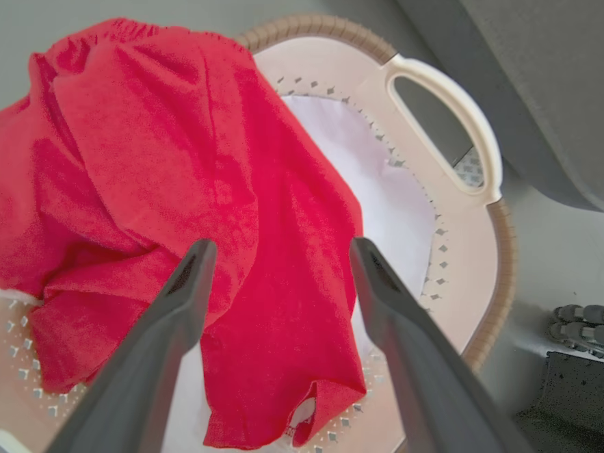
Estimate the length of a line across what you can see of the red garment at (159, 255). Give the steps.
Physical size ≈ 18.8 cm
Endpoints: (36, 346), (312, 142)
Apparent size = √((312 − 36)² + (346 − 142)²) = 343 px
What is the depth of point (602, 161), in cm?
28.0
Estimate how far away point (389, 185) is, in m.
0.261
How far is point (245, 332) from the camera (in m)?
0.215
